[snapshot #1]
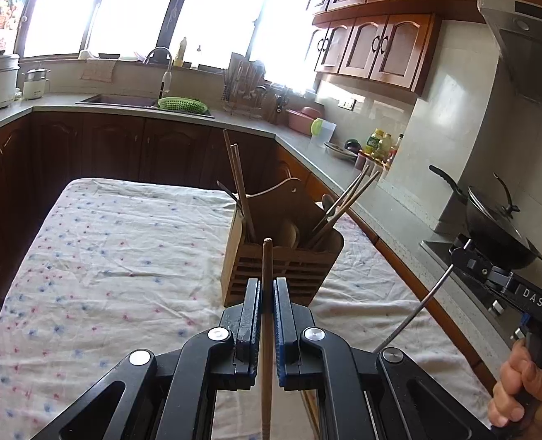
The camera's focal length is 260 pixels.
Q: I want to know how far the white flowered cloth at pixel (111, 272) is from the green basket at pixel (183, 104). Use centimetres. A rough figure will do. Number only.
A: 116
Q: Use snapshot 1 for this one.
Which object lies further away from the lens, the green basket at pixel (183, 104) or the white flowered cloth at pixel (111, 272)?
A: green basket
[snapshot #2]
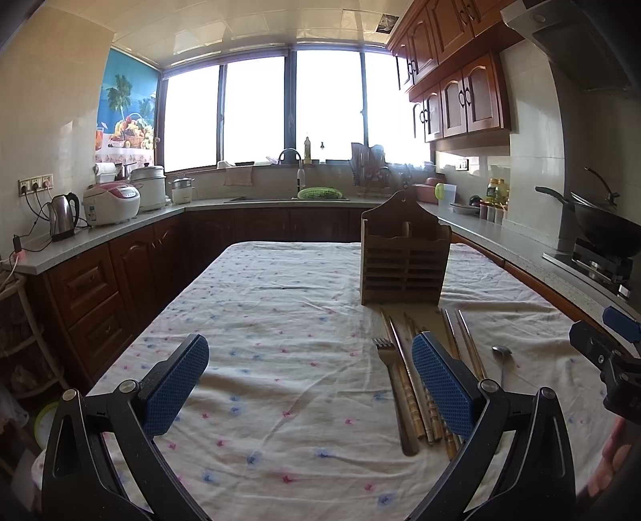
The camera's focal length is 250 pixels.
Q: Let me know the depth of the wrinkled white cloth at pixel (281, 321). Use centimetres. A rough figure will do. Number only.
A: 35
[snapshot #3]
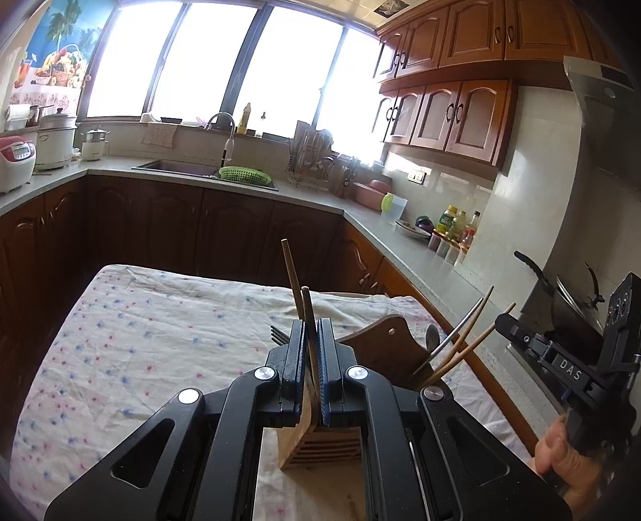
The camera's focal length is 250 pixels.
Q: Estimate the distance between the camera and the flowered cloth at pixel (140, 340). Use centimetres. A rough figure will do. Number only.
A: 29
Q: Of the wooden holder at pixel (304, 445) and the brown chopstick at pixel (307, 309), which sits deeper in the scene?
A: wooden holder
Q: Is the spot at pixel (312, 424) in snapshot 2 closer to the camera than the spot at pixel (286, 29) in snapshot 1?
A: Yep.
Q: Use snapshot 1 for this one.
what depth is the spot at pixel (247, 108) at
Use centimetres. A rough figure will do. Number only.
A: 159
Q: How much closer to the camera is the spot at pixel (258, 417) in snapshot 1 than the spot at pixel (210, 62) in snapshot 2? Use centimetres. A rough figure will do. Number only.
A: 143
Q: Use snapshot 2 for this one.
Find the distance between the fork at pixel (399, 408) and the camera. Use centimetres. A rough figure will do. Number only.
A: 20
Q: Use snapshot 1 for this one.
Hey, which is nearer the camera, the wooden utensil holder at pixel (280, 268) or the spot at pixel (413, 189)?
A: wooden utensil holder at pixel (280, 268)
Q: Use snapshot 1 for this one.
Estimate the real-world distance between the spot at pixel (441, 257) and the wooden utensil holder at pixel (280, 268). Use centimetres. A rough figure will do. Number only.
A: 51
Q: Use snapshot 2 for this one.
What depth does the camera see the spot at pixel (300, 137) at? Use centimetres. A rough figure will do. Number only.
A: 195
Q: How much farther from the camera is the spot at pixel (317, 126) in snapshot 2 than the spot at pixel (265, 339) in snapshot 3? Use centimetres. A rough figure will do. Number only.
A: 154
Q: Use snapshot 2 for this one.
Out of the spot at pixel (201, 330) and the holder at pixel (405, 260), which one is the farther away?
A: holder at pixel (405, 260)
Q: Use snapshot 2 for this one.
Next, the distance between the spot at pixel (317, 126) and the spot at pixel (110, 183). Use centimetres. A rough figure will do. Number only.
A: 167
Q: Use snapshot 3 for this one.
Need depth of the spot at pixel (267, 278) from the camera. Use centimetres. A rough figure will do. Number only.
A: 136
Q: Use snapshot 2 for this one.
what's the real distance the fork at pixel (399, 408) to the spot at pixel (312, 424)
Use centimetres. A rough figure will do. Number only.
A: 8
